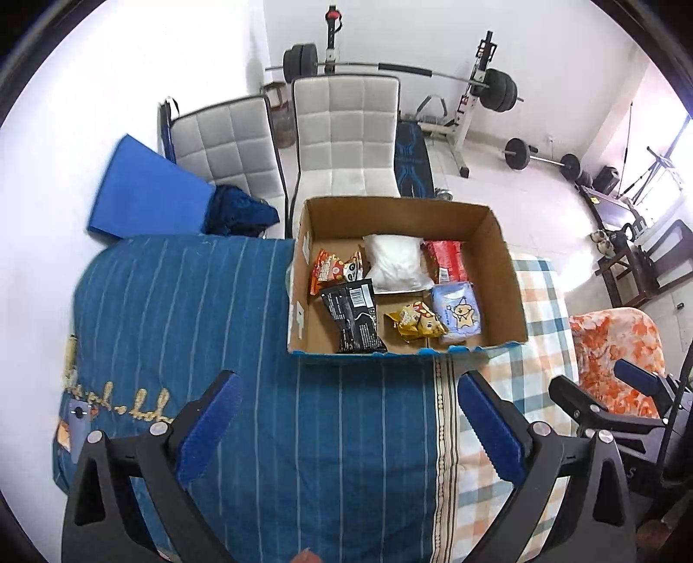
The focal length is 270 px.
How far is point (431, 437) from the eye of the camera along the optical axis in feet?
1.153

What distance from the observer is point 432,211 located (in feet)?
1.387

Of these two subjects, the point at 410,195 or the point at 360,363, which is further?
the point at 410,195

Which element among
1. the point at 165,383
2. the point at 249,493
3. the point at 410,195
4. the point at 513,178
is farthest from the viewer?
the point at 513,178

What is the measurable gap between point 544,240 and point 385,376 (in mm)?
1831

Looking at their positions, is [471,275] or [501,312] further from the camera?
[471,275]

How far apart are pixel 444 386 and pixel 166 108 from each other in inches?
43.24

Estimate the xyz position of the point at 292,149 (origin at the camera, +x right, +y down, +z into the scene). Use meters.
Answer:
(-0.412, -1.077, 1.720)

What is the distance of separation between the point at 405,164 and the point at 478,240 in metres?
1.208

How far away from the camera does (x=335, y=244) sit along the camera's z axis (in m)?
0.486

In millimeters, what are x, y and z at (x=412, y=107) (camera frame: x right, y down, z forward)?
(521, -1495, 1684)

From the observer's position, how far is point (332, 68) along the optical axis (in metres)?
1.237

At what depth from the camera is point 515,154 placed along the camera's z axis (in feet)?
5.637

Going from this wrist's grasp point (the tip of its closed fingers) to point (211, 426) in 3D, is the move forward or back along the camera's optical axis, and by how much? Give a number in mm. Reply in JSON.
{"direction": "back", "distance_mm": 50}

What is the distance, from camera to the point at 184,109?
0.693 meters

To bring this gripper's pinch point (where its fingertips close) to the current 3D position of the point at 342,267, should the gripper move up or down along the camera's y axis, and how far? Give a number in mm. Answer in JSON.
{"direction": "up", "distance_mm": 76}

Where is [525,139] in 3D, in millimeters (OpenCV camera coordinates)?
(1710, -1495, 1791)

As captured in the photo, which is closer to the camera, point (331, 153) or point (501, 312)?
point (501, 312)

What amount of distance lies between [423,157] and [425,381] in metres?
1.537

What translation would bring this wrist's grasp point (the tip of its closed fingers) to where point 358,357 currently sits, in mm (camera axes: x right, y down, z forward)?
(14, 49, 209)

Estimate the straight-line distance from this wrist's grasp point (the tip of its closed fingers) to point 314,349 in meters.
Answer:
0.283

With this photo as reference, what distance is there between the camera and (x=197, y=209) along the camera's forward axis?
2.377 ft

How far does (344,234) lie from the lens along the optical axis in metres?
0.481

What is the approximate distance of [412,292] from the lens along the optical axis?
453 millimetres

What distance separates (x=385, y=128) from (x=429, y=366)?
0.886m

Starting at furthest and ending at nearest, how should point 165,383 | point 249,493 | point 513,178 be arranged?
point 513,178 → point 165,383 → point 249,493

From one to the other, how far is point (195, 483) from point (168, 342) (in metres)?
0.253
